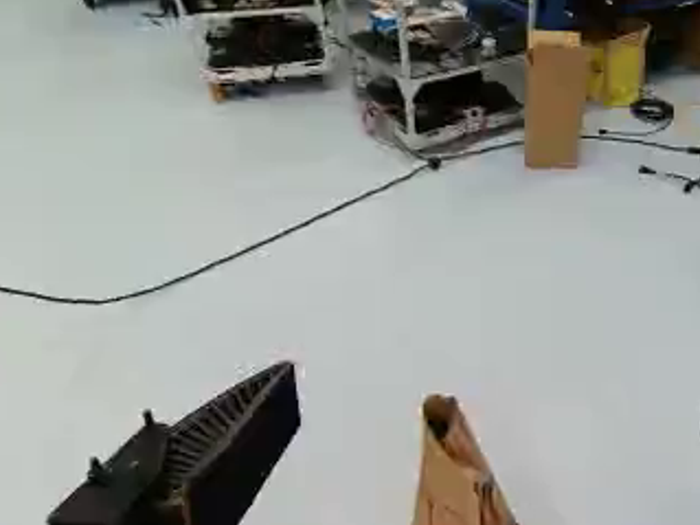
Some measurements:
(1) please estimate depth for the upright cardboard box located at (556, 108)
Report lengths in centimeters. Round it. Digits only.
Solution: 170
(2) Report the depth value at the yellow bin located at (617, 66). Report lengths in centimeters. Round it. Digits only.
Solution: 203
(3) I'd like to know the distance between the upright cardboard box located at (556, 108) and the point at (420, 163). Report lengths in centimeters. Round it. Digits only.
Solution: 53
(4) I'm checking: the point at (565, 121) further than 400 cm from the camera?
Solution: No
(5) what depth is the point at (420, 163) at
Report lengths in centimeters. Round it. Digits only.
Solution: 196
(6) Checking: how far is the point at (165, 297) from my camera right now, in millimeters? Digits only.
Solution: 1599
